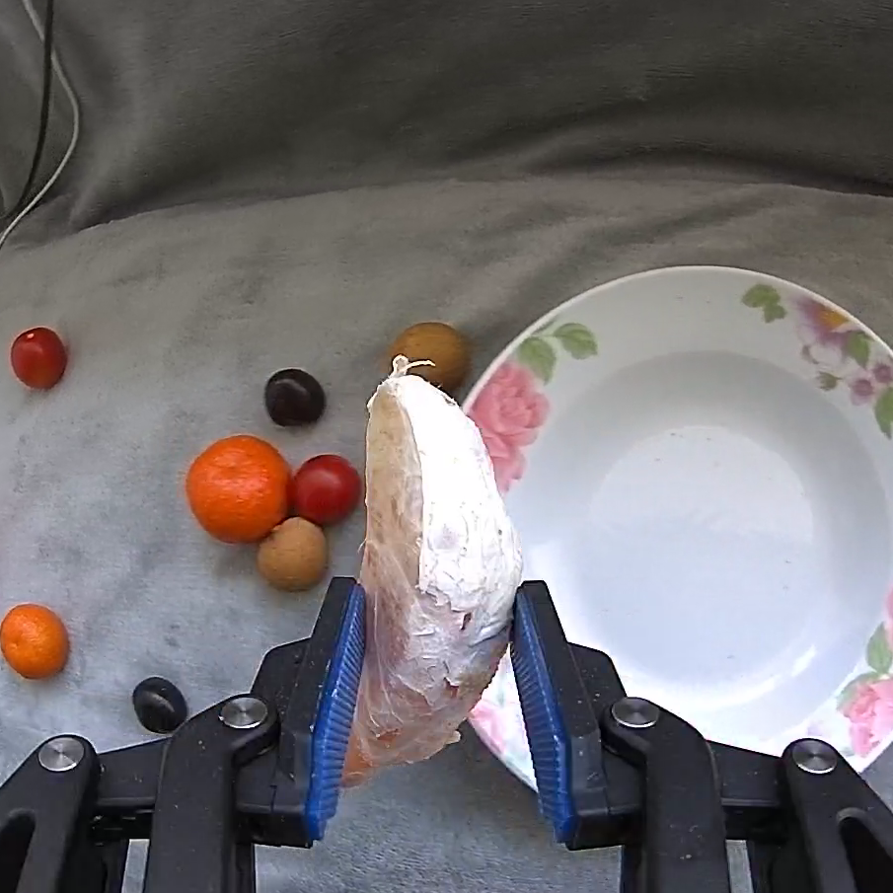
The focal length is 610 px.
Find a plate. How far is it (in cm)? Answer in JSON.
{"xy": [731, 490], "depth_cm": 18.8}
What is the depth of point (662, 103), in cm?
20.3
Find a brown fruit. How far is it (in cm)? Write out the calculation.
Location: (435, 343)
Endpoints: (399, 334), (468, 369)
Size in pixels = √((468 - 399)² + (369 - 334)²) = 77 px
Physical size ≈ 2.7 cm
Distance from the camera = focal length × physical size / size in pixels = 610 × 2.7 / 77 = 21.4 cm
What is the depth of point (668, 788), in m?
0.061
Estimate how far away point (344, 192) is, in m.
0.261
